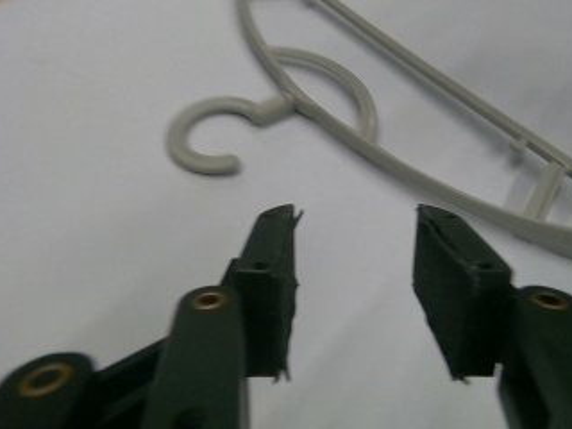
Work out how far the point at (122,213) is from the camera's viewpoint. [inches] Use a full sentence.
In camera coordinates, the point at (122,213) has a depth of 8.2 in.

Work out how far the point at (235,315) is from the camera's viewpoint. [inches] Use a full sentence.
In camera coordinates, the point at (235,315) has a depth of 2.7 in.

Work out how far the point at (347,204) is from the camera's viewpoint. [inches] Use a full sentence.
In camera coordinates, the point at (347,204) has a depth of 8.4 in.

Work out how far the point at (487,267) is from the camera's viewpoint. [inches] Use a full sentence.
In camera coordinates, the point at (487,267) has a depth of 2.8 in.

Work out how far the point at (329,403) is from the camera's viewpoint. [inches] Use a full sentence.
In camera coordinates, the point at (329,403) has a depth of 6.1 in.

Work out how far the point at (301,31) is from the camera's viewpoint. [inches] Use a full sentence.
In camera coordinates, the point at (301,31) has a depth of 12.6 in.

